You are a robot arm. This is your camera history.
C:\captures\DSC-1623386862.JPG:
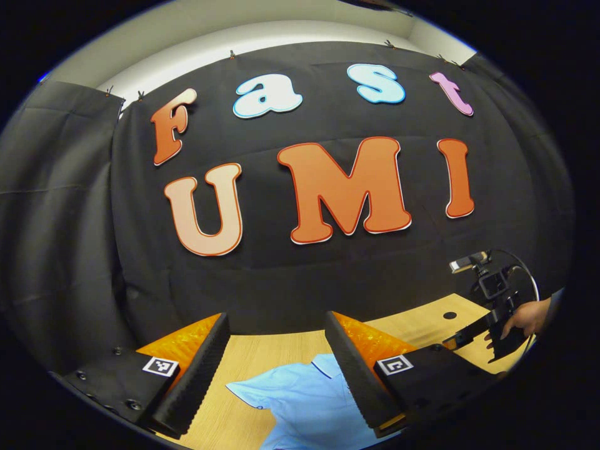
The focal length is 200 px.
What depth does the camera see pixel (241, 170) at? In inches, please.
22.4
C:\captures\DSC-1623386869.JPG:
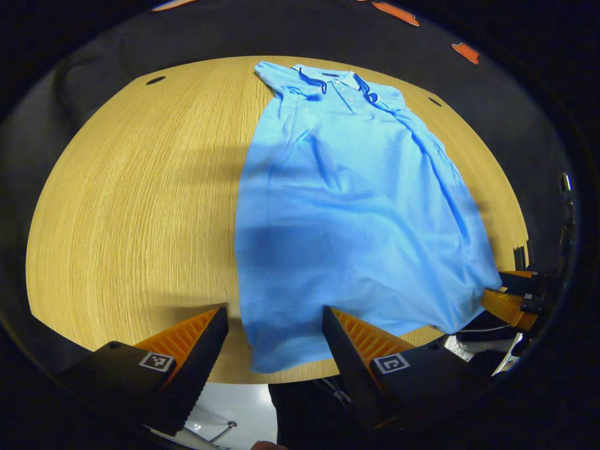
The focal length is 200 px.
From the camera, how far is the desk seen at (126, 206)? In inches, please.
6.2
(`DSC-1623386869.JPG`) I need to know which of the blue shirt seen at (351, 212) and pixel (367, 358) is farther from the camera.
blue shirt seen at (351, 212)
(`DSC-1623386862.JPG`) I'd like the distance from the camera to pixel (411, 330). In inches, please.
19.8
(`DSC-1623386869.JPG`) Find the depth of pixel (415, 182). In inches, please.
8.8
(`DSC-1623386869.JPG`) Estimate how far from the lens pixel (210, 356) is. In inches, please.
3.5
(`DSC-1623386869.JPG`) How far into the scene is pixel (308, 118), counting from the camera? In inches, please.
9.3
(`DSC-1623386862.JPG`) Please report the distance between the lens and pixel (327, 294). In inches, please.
23.9
